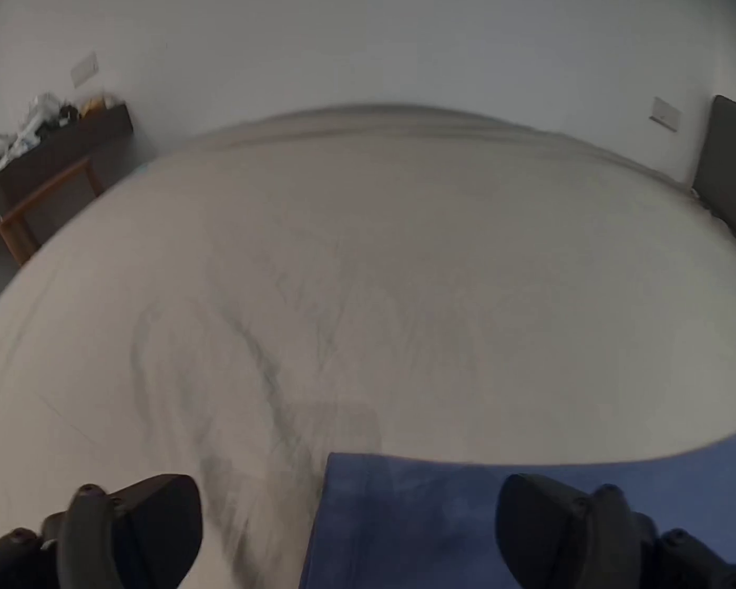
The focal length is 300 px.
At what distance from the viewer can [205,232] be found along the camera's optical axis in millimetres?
290

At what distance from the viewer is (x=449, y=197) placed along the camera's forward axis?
1.083 ft

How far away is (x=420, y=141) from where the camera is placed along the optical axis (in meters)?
0.528

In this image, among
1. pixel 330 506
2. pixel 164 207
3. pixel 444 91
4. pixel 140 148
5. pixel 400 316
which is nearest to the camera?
pixel 330 506

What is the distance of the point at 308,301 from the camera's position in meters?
0.203

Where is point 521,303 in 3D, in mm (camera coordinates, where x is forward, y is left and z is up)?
(201, -112, -3)

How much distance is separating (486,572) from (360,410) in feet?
0.327

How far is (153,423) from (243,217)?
0.776ft

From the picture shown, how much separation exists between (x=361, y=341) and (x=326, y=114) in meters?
0.810

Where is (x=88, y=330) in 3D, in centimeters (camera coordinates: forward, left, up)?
(18.8, 25.0, -2.2)

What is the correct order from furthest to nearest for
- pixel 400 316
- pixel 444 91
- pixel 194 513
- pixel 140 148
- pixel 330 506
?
1. pixel 140 148
2. pixel 444 91
3. pixel 400 316
4. pixel 330 506
5. pixel 194 513

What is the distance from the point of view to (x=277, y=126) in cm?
69.4

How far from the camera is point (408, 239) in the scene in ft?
0.855

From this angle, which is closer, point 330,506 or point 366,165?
point 330,506

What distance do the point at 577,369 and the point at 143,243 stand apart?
1.438 ft

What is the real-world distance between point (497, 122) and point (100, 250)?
98.1cm

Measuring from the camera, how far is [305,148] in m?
0.509

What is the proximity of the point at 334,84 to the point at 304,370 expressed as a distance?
0.944 metres

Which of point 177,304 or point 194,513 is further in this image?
point 177,304

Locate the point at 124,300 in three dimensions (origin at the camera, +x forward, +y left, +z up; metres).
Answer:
(0.215, 0.222, 0.003)

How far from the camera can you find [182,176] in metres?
0.476

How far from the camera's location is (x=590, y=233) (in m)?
0.290

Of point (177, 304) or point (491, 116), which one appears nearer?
point (177, 304)
